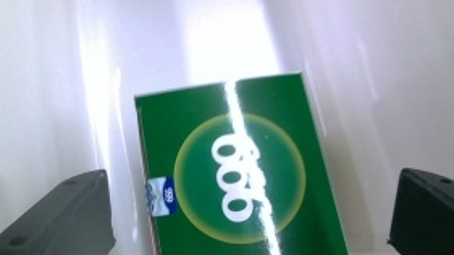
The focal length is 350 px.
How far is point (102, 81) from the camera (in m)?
0.233
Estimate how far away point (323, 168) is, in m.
0.147
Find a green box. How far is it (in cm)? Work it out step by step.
Pixel: (246, 223)
Opposite edges: (149, 199), (324, 168)
Size in pixels = sqrt((324 - 149)^2 + (199 - 168)^2) = 178 px
Real size: about 7.3 cm
Distance from the camera = focal length * real size / size in pixels = 350 * 7.3 / 178 = 14.4 cm
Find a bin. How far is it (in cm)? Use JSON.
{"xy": [36, 47], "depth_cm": 17.9}
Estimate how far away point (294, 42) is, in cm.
23.8
